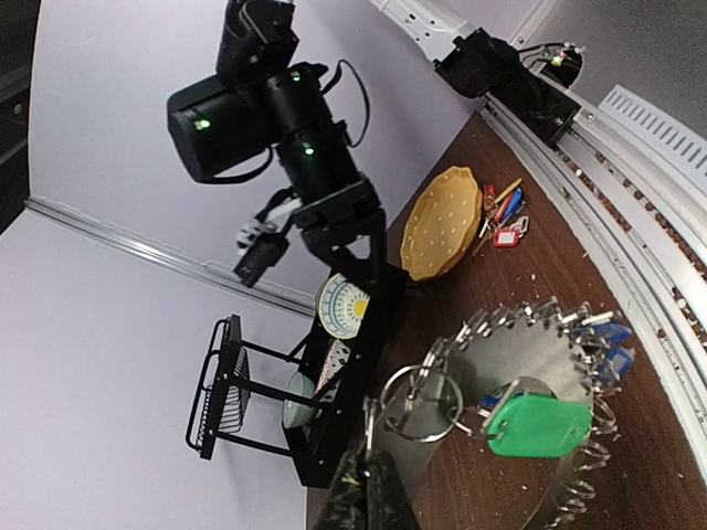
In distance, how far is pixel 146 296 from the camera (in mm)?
825

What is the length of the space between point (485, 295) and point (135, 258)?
34.81 inches

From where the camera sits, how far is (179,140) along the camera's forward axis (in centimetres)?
24.0

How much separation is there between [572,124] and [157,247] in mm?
970

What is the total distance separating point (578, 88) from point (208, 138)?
1.433 ft

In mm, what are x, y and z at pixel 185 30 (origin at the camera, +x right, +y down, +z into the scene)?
(-338, -462, 539)

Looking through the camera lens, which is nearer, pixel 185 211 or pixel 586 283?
pixel 586 283

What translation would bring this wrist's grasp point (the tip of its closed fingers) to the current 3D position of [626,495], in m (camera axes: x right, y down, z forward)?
(0.195, 0.111, 0.103)

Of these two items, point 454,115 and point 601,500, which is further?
point 454,115

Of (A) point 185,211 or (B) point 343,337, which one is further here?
(A) point 185,211

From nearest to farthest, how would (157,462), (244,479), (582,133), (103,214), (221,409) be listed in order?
(582,133), (221,409), (157,462), (244,479), (103,214)

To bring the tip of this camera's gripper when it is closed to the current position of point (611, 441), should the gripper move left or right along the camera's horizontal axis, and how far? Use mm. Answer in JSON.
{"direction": "right", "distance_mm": 194}

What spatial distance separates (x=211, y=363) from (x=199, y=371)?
0.038 meters

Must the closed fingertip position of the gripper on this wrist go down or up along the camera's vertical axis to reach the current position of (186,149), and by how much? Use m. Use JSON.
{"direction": "up", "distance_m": 0.144}

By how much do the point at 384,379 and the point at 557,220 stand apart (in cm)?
36.2

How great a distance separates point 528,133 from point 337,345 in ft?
1.478

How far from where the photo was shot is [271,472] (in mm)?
705

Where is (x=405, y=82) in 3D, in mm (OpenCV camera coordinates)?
(76, -356, 618)

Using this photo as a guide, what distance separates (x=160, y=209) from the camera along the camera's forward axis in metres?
0.820

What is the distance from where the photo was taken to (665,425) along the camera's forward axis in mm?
193

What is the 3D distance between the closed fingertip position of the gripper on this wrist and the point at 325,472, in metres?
0.540

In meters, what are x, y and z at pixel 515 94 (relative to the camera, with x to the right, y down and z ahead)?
(0.199, -0.239, 0.424)

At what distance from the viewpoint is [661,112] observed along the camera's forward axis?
0.262m

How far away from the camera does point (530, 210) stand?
1.362ft

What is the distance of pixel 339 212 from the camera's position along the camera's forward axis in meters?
0.271

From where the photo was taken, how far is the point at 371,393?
0.606 metres

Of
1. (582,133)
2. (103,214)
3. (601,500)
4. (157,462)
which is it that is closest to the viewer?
(601,500)
